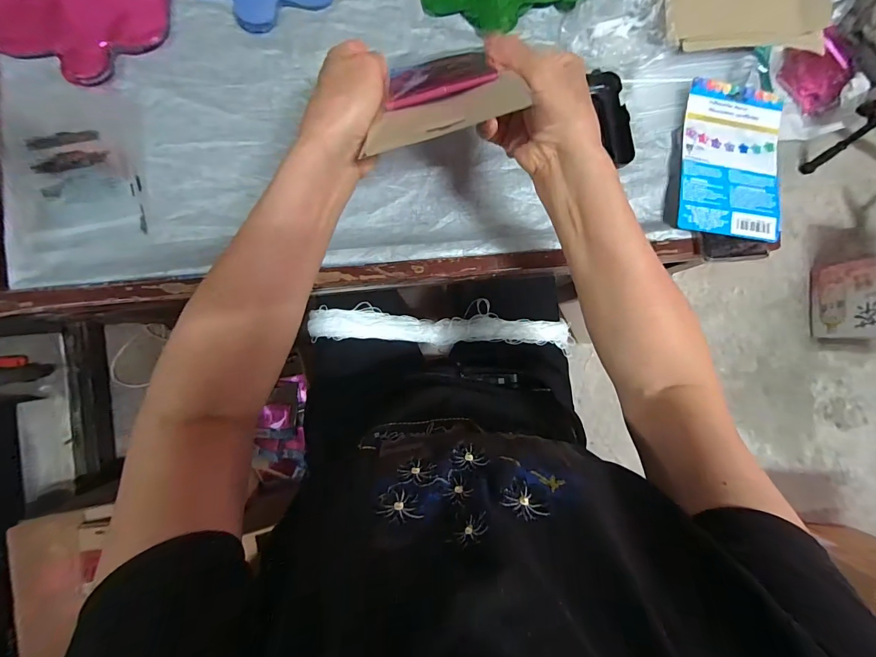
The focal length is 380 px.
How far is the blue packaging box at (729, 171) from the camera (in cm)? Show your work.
Edges: (738, 86), (728, 236)
True size ~ 17.3 cm
Size in pixels = sqrt((738 - 728)**2 + (236 - 86)**2) = 150 px
Distance = focal length * true size / size in pixels = 380 * 17.3 / 150 = 43.8 cm
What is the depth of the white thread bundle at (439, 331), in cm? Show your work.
Edges: (307, 324), (570, 333)
True size ~ 41.7 cm
Size in pixels = sqrt((570 - 307)**2 + (333 - 324)**2) = 263 px
Distance = focal length * true size / size in pixels = 380 * 41.7 / 263 = 60.3 cm
